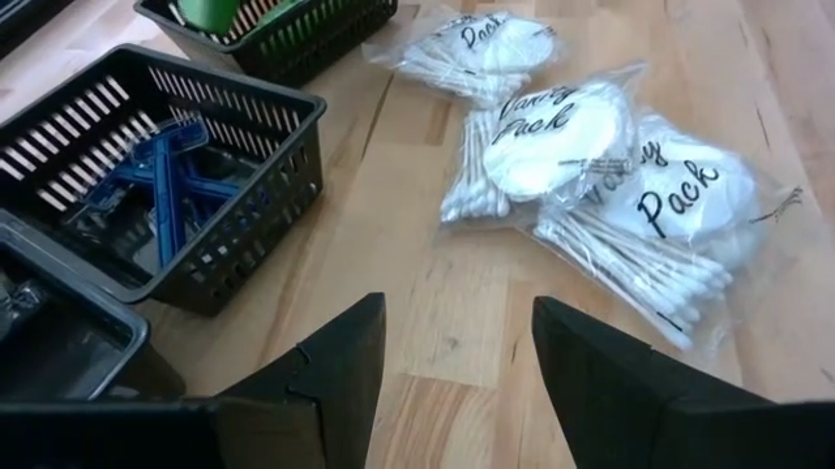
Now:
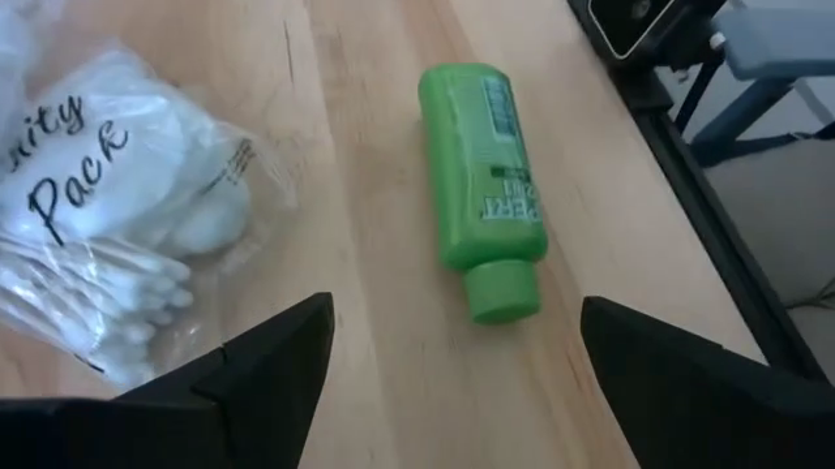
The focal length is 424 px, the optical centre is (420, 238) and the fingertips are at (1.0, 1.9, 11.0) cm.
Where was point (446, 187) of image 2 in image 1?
out of view
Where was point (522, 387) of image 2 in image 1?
out of view
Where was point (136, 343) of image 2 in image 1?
[691, 320]
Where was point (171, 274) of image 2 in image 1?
[721, 276]
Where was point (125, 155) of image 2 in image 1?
[718, 185]
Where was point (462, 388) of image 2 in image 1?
out of view
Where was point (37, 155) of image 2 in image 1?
[635, 176]
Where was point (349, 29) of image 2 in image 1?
[819, 113]
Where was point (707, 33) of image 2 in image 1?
out of view
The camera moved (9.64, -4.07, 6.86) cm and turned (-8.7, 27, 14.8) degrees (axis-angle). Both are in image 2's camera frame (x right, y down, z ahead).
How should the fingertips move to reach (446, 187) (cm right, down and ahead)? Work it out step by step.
Match in image 1: out of view, so can't triangulate
Estimated depth ≈ 14.1 cm
Right of the camera = (x - centre x) × depth / focal length = (446 - 420) × 14.1 / 424 = 0.9 cm
Down from the camera = (y - centre y) × depth / focal length = (187 - 238) × 14.1 / 424 = -1.7 cm
Offset = (right, down, depth) - fingertips = (0.9, -1.7, 14.1) - (1.0, 1.9, 11.0) = (-0.1, -3.6, 3.1) cm
If I closed now, would that point be between the fingertips? no
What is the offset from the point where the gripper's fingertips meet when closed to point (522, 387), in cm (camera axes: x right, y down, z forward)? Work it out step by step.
Match in image 1: out of view, so can't triangulate
Estimated depth ≈ 13.7 cm
Right of the camera = (x - centre x) × depth / focal length = (522 - 420) × 13.7 / 424 = 3.3 cm
Down from the camera = (y - centre y) × depth / focal length = (387 - 238) × 13.7 / 424 = 4.8 cm
Offset = (right, down, depth) - fingertips = (3.3, 4.8, 13.7) - (1.0, 1.9, 11.0) = (2.3, 2.9, 2.7) cm
If I closed now, would that point be between the fingertips? no
